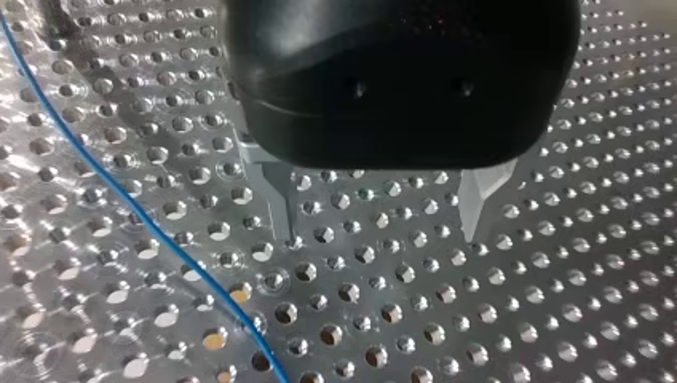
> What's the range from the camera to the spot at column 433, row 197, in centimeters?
24.0cm
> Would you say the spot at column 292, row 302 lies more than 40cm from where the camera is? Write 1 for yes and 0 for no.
0
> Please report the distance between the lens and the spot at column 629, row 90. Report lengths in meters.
0.326m
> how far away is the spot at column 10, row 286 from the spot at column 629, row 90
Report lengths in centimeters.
36.2cm
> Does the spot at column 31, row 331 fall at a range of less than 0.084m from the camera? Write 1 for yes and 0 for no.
0
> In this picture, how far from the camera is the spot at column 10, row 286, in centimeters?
17.4cm
